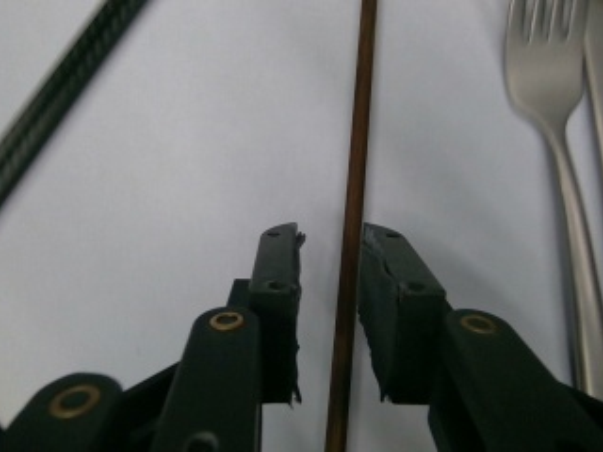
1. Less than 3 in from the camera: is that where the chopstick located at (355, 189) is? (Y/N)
N
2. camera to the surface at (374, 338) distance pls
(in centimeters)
8.6 cm
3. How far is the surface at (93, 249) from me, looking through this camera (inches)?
5.3 in
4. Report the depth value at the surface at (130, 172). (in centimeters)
13.6 cm
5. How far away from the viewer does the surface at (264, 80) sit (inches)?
5.3 in
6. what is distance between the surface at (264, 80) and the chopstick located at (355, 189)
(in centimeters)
4.7 cm
